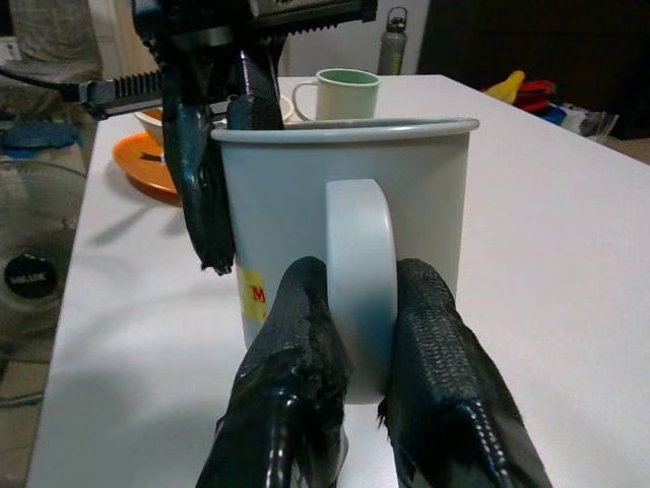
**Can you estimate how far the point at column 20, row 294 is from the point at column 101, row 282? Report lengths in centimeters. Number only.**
72.9

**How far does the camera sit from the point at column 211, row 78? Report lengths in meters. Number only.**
0.150

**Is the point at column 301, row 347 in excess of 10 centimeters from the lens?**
nope

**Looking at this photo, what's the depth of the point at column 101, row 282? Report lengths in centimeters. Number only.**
30.9

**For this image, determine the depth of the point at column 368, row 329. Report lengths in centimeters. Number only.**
7.2

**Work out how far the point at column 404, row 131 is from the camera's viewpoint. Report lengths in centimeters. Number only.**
9.5

